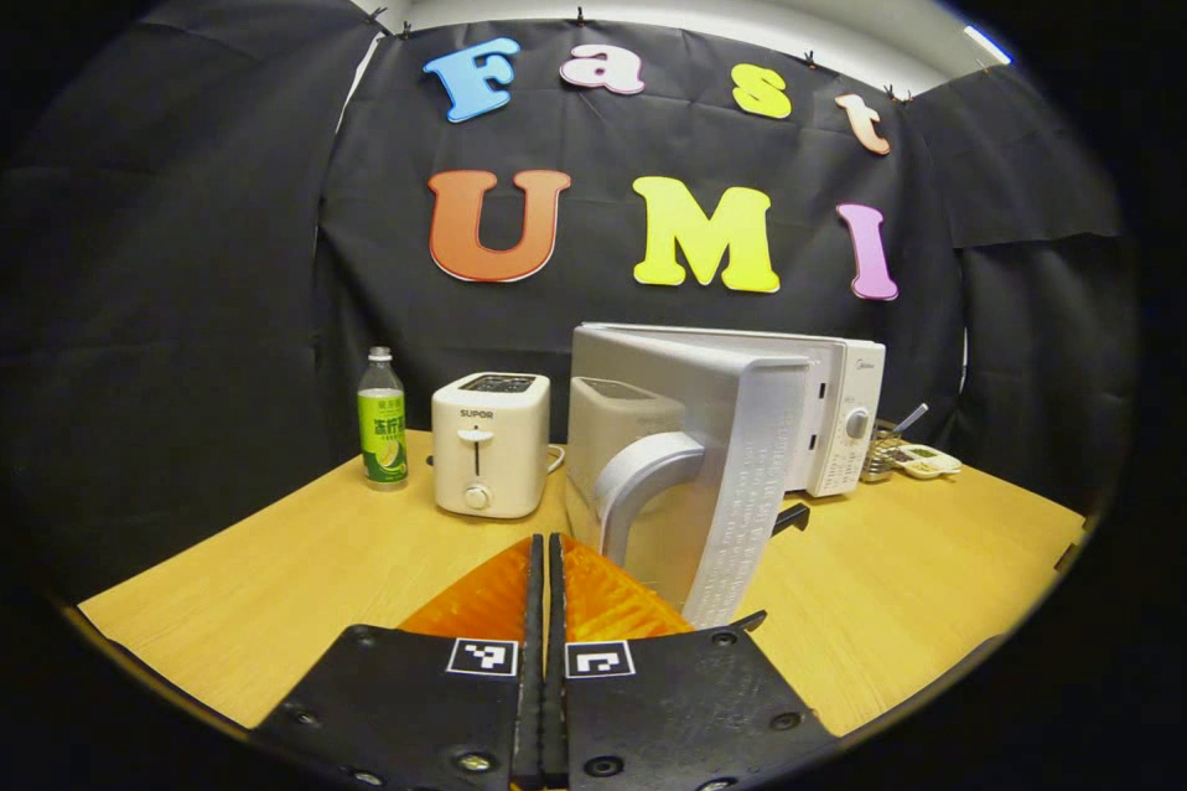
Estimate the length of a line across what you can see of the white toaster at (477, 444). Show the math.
Physical span ≈ 12.0 cm
Edges: (434, 443), (547, 446)
Span in the image = √((547 - 434)² + (446 - 443)²) = 113 px
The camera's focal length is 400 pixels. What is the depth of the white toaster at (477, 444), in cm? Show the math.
Depth = focal length × physical span / span in the image = 400 × 12.0 / 113 = 42.5 cm
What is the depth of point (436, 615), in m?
0.080
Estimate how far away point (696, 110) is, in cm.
74.3
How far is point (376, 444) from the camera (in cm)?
43.6
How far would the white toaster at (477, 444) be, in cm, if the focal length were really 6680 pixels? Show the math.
Depth = focal length × physical span / span in the image = 6680 × 12.0 / 113 = 709.4 cm
